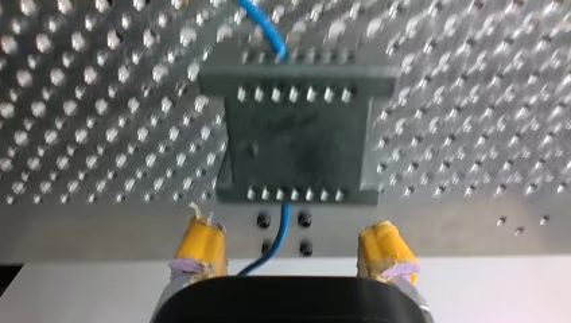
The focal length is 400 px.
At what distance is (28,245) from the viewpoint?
1.038ft

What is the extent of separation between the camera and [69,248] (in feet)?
1.04

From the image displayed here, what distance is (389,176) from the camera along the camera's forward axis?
268mm

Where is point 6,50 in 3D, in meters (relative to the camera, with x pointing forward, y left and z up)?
(0.226, 0.157, 0.068)

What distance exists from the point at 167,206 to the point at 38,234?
10.8cm

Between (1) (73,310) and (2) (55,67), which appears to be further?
(1) (73,310)

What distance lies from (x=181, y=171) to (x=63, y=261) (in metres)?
0.14

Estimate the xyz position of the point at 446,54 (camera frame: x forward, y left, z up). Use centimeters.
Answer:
(22.0, -8.6, 6.4)

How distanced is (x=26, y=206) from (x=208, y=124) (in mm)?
155

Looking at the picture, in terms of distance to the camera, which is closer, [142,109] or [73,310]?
[142,109]

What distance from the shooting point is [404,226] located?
292 mm

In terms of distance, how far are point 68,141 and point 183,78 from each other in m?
0.09

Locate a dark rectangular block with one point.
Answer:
(296, 140)

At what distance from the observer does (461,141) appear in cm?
25.0

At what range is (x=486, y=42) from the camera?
8.49 inches

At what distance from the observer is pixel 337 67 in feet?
0.30

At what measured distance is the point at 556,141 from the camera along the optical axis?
248 mm

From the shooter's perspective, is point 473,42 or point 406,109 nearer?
point 473,42
